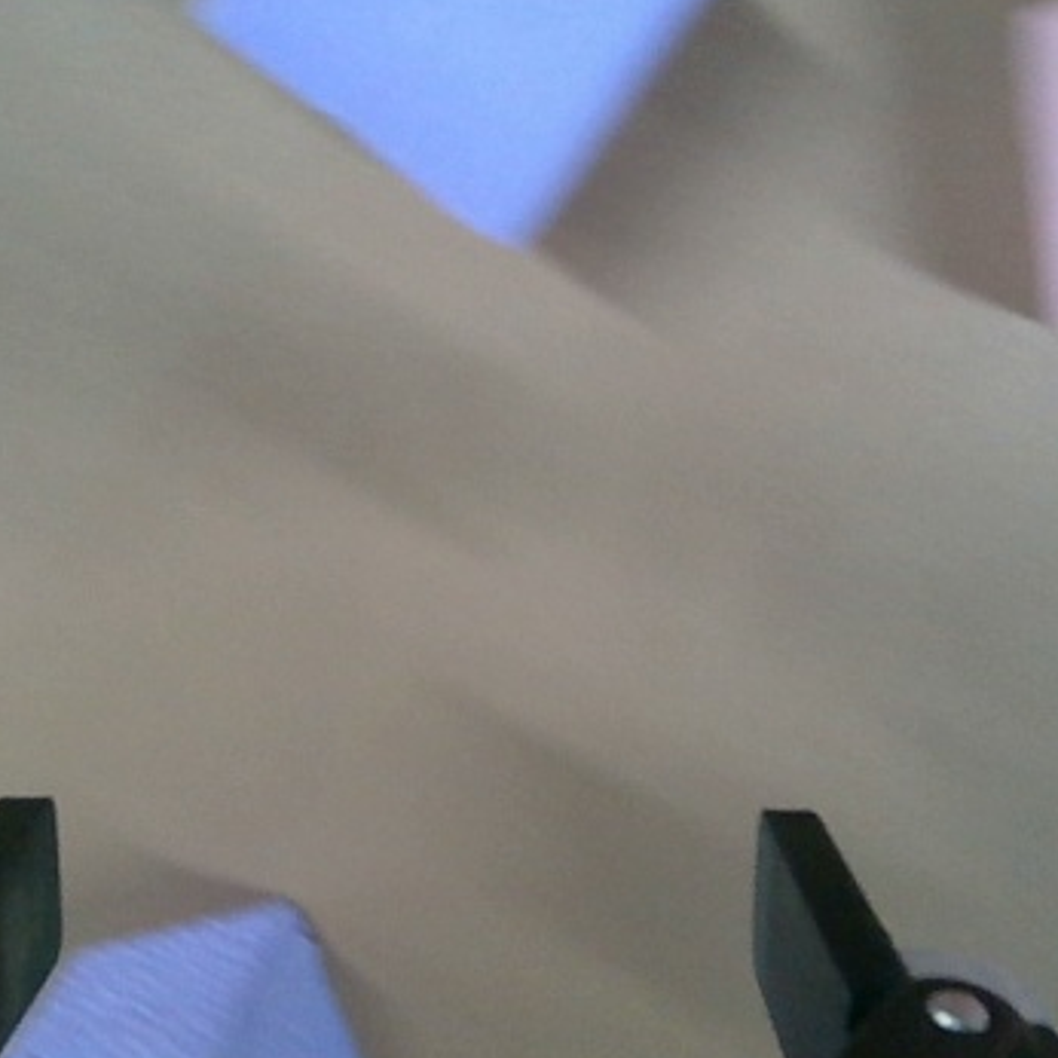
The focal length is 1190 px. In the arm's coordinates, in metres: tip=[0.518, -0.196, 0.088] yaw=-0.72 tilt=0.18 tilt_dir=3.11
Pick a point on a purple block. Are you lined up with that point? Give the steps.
Purple block: pixel (154, 1035)
Where the gripper would land: (495, 620)
Offset right in the image: about -0.068 m
Offset up in the image: about -0.079 m
Image right, in the arm's axes = (cos(yaw), sin(yaw)) = (cos(-0.72), sin(-0.72)) = (0.752, -0.659)
Image up, in the arm's axes = (-sin(yaw), cos(yaw)) = (0.659, 0.752)
Move = offset right * image right + offset up * image up = -0.068 * (0.752, -0.659) + (-0.079) * (0.659, 0.752) = (-0.103, -0.015) m
Goal = tip + move = (0.518, -0.196) + (-0.103, -0.015) = (0.415, -0.211) m
Distance to move = sqrt((-0.103)^2 + (-0.015)^2) = 0.104 m
Lined up (within 0.02 m)? 0.104 >= 0.02, so no
